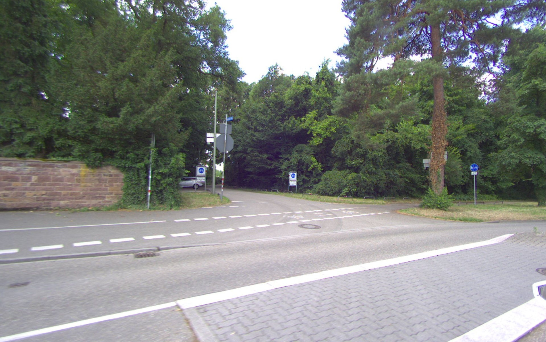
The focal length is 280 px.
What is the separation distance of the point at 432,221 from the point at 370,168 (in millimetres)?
12547

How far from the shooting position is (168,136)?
13268mm

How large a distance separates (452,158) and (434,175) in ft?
47.6

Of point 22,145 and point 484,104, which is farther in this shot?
point 484,104

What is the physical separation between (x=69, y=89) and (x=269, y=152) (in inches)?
1076

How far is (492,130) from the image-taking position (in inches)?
1430

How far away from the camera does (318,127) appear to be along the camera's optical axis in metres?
27.0

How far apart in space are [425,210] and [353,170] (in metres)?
11.6

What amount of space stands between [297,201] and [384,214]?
5174mm

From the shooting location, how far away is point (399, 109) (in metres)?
13.0

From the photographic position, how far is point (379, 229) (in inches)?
346

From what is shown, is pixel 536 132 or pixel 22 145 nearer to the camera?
pixel 22 145

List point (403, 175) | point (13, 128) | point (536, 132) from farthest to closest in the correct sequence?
point (403, 175) > point (536, 132) > point (13, 128)

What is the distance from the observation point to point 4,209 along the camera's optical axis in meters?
9.01

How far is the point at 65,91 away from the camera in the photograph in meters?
9.41

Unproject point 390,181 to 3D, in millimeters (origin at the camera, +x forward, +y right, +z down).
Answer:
(26293, 10863, 729)

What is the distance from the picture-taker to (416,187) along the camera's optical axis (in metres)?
31.8

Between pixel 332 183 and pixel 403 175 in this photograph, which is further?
pixel 403 175

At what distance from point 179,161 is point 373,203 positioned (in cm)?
1250

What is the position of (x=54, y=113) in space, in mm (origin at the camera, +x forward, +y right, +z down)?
(10768, -8489, -2218)

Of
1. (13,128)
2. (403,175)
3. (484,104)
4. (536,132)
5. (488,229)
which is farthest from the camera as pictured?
(403,175)

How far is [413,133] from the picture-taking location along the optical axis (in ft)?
90.4

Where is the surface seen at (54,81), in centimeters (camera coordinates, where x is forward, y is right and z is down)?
(940, -740, -293)
